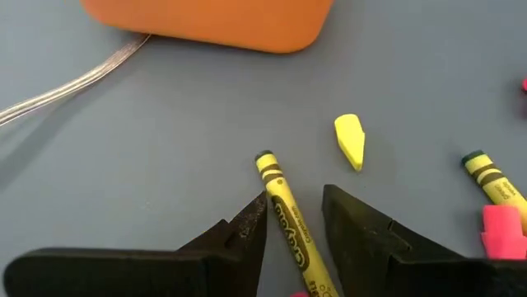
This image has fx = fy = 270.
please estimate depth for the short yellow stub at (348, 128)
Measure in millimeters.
Around 116mm

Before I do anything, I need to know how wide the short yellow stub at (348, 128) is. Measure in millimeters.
Around 11mm

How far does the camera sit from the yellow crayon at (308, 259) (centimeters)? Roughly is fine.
Around 9cm

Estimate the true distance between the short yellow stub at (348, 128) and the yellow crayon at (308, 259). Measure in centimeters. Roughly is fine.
Around 6cm

